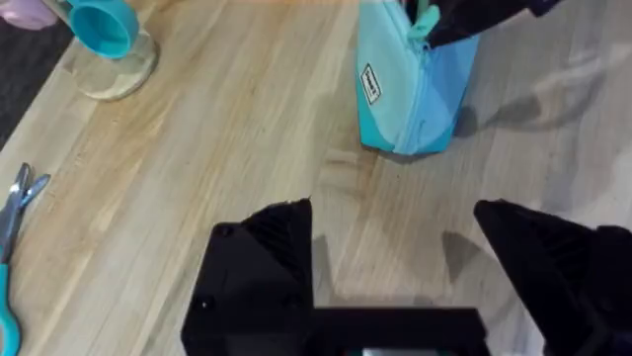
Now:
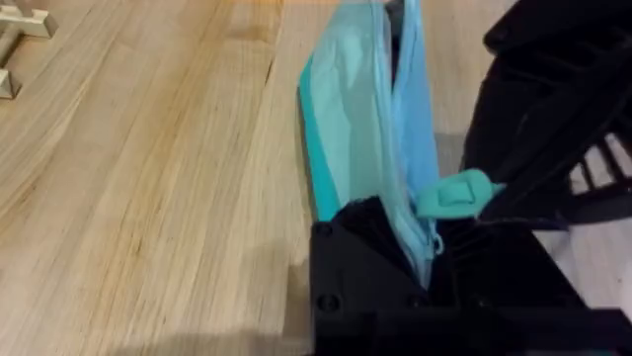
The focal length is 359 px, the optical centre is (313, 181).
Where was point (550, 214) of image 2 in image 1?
[454, 25]
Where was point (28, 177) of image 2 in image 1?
[198, 46]
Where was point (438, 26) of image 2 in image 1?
out of view
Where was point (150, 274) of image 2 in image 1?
[258, 105]
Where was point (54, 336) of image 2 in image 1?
[207, 130]
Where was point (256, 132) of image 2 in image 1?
[337, 22]
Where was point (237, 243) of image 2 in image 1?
[311, 93]
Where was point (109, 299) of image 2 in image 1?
[235, 115]
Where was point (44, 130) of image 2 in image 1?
[207, 18]
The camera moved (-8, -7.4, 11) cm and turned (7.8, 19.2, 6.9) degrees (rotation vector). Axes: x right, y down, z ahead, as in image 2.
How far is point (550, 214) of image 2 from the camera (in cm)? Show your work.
Same point in image 1: (454, 25)
Lens distortion: small
With the camera's turn undone = (454, 25) rotated by (-7.8, -19.2, -6.9) degrees = (309, 81)
Disparity in x = 309 - 550 = -241 px
Pixels from centre = 309 - 313 = -4 px
Depth = (focal length × move right - pixels from centre × move ahead) / disparity = (359 × (-8) - (-4) × 11) / (-241) = (-2872 - (-44)) / (-241) = -2828 / (-241) = 11.7 cm
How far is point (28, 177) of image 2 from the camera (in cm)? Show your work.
Same point in image 1: (198, 46)
Lens distortion: small
With the camera's turn undone = (198, 46) rotated by (-7.8, -19.2, -6.9) degrees = (36, 104)
Disparity in y = 104 - 177 = -73 px
Pixels from centre = 104 - 181 = -77 px
Depth = (focal length × move down - pixels from centre × move ahead) / disparity = (359 × (-7.4) - (-77) × 11) / (-73) = (-2656.6 - (-847)) / (-73) = -1809.6 / (-73) = 24.8 cm
